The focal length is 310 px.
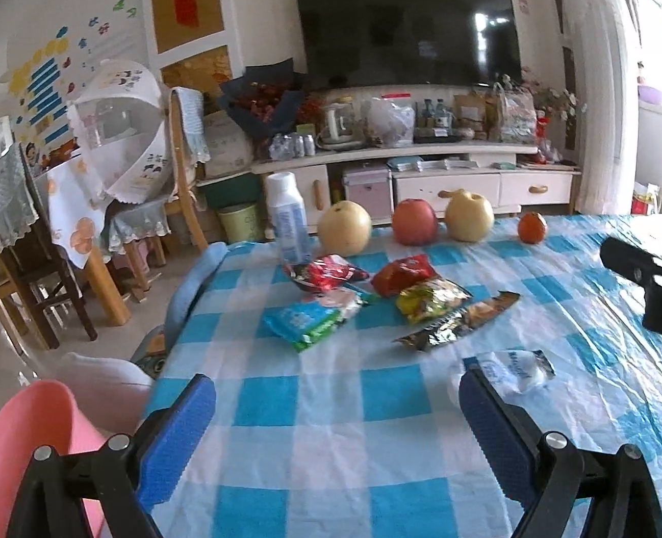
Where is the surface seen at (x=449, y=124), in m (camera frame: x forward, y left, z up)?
(1.431, -0.609, 0.766)

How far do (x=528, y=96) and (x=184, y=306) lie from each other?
5.791 ft

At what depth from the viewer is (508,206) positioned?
4.731 ft

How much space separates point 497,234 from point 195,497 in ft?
1.769

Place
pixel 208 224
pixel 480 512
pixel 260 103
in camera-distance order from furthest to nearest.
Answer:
pixel 208 224
pixel 260 103
pixel 480 512

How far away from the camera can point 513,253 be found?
0.416 meters

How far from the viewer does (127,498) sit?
42 millimetres

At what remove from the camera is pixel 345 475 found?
18.6cm

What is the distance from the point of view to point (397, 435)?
0.209m

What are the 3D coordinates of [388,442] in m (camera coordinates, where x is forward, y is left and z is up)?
(0.205, -0.043, -0.129)

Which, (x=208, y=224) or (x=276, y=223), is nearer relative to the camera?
(x=276, y=223)

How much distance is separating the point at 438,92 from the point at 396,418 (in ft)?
5.602

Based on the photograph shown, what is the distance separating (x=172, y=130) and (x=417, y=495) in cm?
140.4

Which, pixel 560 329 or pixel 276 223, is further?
pixel 276 223

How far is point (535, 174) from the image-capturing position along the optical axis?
1.361 m

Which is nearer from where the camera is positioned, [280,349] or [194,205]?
[280,349]

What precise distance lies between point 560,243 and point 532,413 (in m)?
0.357

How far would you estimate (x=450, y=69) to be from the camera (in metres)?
1.341

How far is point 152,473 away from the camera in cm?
5.8

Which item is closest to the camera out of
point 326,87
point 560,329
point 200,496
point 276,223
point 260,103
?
point 200,496

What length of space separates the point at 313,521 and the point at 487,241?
0.450 m

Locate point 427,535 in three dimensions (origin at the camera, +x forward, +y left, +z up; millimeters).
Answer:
(136, -60, -166)

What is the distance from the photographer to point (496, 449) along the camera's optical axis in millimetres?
73
